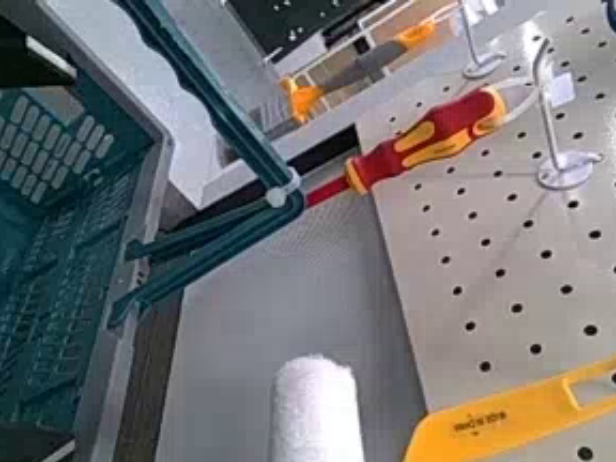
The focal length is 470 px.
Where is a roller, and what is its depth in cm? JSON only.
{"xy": [319, 439], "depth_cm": 19.2}
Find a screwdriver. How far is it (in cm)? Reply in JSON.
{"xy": [416, 146], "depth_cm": 28.1}
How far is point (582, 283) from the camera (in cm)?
26.2
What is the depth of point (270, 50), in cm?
466.6
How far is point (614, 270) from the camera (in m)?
0.26
